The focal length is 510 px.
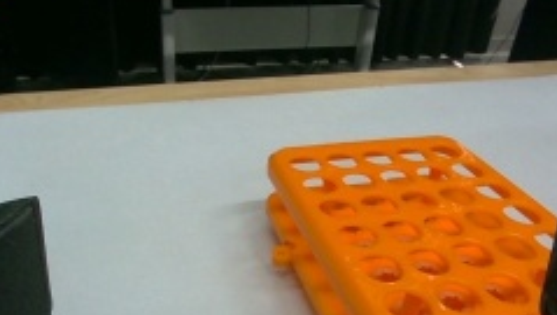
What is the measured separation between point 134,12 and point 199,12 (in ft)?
1.69

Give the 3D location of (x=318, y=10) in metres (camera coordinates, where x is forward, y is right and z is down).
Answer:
(1.897, 0.140, -0.528)

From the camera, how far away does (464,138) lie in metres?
0.45

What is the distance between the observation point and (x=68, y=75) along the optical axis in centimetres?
182.0

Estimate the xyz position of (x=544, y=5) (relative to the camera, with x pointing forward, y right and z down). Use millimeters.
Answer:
(1533, 758, -431)

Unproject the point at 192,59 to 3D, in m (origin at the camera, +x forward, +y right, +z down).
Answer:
(2.282, -0.388, -0.433)

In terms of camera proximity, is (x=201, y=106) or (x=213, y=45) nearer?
(x=201, y=106)

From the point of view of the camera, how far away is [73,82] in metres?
1.82

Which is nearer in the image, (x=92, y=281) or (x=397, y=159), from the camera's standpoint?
(x=92, y=281)

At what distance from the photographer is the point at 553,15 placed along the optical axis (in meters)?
1.51

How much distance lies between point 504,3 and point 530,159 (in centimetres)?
262.9

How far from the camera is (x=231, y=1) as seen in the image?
6.949ft

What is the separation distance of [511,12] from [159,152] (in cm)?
284.7

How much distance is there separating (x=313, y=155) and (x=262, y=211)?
0.06m

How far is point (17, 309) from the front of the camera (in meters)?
0.07

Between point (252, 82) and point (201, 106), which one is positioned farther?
point (252, 82)

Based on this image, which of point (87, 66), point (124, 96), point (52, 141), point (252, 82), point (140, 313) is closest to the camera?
point (140, 313)

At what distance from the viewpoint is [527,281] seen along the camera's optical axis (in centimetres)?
21.6

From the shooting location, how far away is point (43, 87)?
6.387ft

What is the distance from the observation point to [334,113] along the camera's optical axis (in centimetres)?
47.4

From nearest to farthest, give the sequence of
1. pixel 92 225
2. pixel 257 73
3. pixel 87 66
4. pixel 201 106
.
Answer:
pixel 92 225 → pixel 201 106 → pixel 87 66 → pixel 257 73

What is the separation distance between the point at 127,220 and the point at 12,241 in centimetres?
24.2

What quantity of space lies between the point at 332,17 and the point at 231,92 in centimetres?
146.6
